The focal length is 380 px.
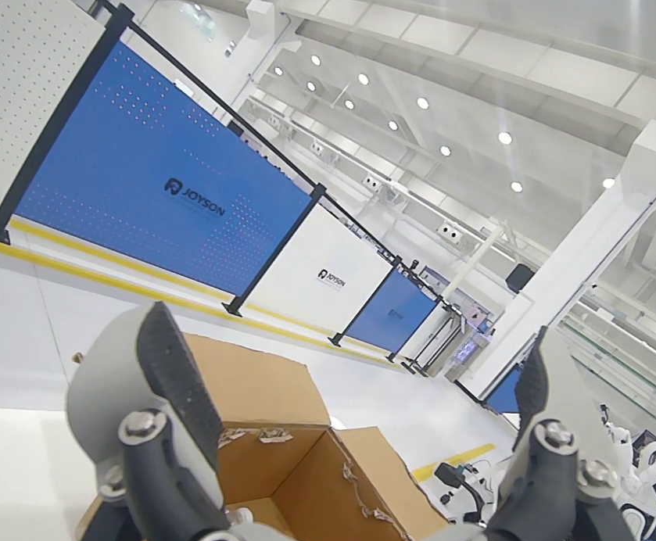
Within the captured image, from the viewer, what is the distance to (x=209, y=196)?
7.647 feet

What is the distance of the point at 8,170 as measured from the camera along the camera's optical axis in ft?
5.72

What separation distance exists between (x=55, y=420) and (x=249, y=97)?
10.76m

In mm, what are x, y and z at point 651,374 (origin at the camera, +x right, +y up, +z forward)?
(7070, -2236, 7264)

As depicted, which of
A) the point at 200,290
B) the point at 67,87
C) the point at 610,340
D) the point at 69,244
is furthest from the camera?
the point at 610,340

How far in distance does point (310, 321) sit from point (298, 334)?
0.542 feet

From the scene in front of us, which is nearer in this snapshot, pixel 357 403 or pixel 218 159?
pixel 218 159

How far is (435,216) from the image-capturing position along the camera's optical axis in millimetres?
9058

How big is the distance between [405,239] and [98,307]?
792.6 cm

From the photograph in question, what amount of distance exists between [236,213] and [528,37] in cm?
773.0

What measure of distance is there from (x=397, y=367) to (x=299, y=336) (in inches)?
81.23

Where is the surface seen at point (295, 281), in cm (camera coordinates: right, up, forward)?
(-26.3, -9.5, 311.7)

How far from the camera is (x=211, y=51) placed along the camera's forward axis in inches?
379.62

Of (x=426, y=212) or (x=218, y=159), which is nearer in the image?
(x=218, y=159)

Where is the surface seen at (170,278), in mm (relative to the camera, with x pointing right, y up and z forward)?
(-1060, -56, 2585)

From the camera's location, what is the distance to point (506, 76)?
7.34 m

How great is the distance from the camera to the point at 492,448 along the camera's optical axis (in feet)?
14.38

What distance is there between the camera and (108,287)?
81.83 inches

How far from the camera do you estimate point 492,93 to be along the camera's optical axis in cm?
819.0

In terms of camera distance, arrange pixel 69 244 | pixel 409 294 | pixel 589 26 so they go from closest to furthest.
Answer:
pixel 69 244 < pixel 409 294 < pixel 589 26

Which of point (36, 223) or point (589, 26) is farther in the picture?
point (589, 26)

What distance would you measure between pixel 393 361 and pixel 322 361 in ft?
6.60

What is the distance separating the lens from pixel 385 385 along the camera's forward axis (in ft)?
13.09
